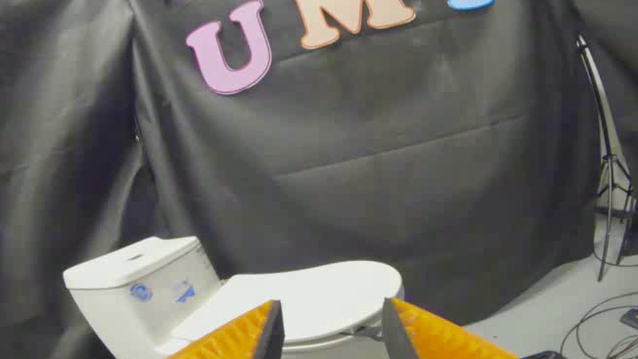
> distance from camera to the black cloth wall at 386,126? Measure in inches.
32.2 in
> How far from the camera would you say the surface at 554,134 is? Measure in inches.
28.2 in
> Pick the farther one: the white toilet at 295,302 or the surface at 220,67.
the surface at 220,67
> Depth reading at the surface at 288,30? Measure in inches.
33.5 in
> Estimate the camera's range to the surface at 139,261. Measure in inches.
21.6 in
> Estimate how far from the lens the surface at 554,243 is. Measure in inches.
30.8 in
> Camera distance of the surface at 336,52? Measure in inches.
32.6 in
